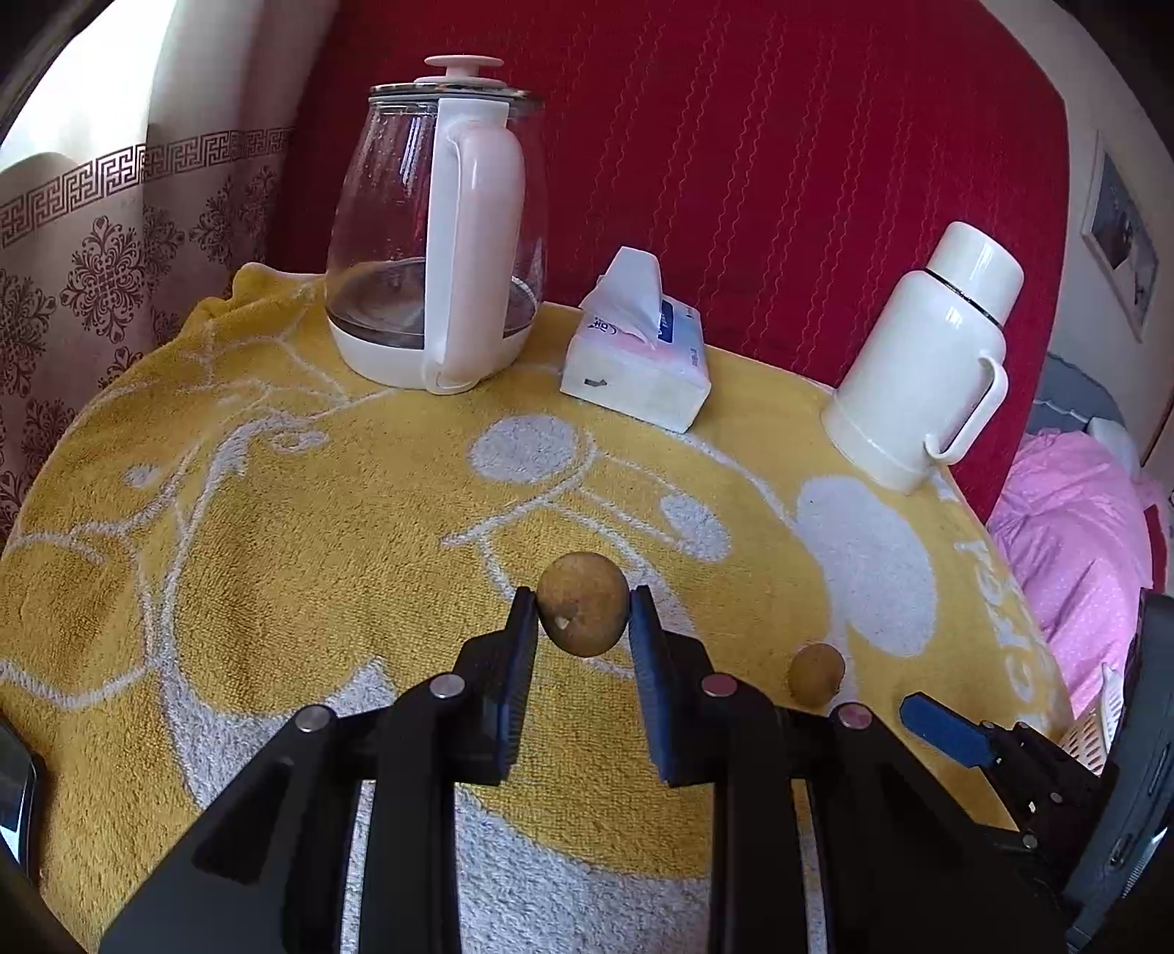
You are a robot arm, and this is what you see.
How wide do my fingers need to spread to hold the small brown fruit at pixel (x=580, y=588)?
Answer: 23 millimetres
What is the distance between the yellow towel at pixel (x=254, y=531) and the pink handle at pixel (x=491, y=164), measured point to point?
1: 179 millimetres 2: 84 millimetres
Answer: 1
Can you tell me which is farther away, the yellow towel or the small brown fruit at pixel (x=580, y=588)?
1: the small brown fruit 2: the yellow towel
Answer: 2
